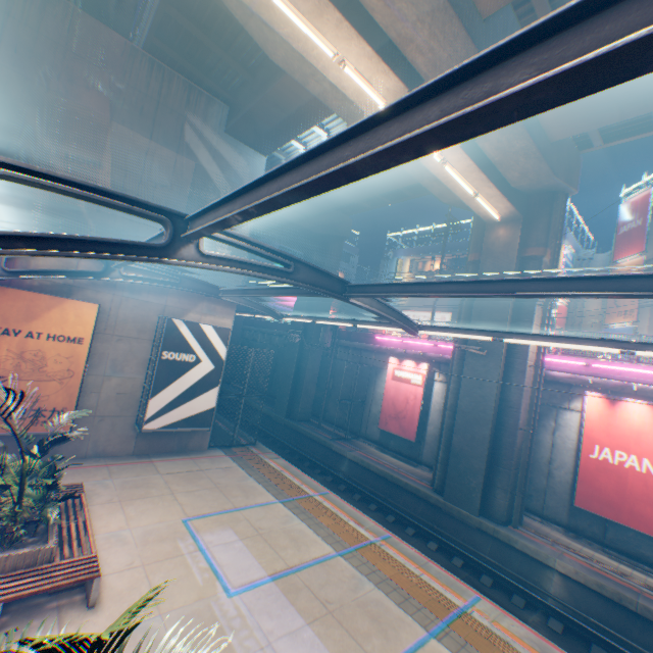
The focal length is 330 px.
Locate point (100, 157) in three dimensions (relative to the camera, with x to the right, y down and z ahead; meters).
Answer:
(-7.94, -5.94, 11.48)

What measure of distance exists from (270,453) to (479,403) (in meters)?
9.81

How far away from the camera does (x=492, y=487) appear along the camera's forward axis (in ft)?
43.1

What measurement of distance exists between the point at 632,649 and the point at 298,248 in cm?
2385

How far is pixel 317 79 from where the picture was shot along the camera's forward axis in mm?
9391

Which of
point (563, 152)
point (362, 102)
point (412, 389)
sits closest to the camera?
point (362, 102)

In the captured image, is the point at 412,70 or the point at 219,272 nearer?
the point at 412,70

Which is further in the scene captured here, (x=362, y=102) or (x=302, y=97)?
(x=302, y=97)

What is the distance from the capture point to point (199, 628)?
6008 millimetres

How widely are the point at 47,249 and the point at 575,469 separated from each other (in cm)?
1699

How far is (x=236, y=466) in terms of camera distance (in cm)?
1345

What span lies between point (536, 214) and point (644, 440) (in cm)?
926

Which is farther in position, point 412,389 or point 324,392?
point 324,392

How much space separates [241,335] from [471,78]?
3651 cm

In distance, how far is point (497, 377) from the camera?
44.0 feet

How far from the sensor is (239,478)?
1247cm

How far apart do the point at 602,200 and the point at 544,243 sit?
40.5m

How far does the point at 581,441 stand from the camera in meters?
12.6

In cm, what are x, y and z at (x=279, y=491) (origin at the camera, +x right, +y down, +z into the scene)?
(-175, 608, 1205)

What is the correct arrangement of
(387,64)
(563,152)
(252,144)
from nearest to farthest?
(387,64) → (563,152) → (252,144)

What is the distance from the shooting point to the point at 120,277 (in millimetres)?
10828

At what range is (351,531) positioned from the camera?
10250 millimetres

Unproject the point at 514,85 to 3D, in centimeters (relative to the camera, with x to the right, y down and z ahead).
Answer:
(90, -116, 157)
